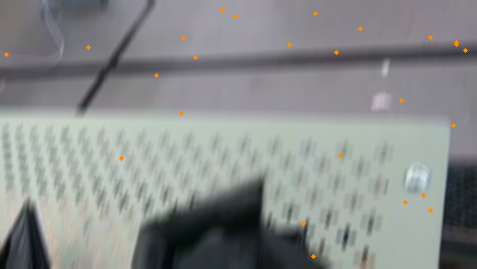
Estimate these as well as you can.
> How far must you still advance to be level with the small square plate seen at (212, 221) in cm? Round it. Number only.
3
